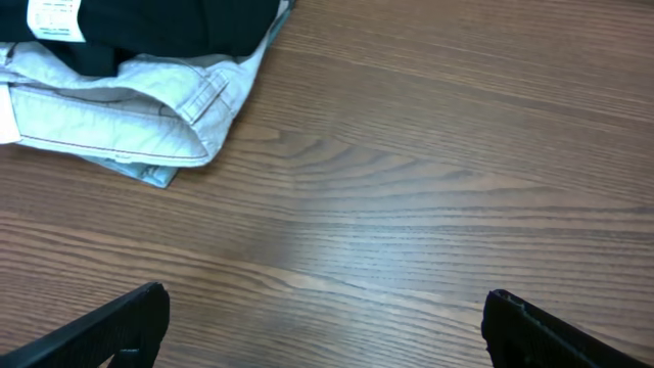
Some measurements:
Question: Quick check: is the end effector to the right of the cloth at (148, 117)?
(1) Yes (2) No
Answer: (1) Yes

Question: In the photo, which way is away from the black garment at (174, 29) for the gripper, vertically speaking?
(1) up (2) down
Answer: (2) down

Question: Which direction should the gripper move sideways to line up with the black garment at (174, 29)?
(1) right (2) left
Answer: (2) left

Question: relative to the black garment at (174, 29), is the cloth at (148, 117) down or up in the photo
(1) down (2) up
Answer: (1) down

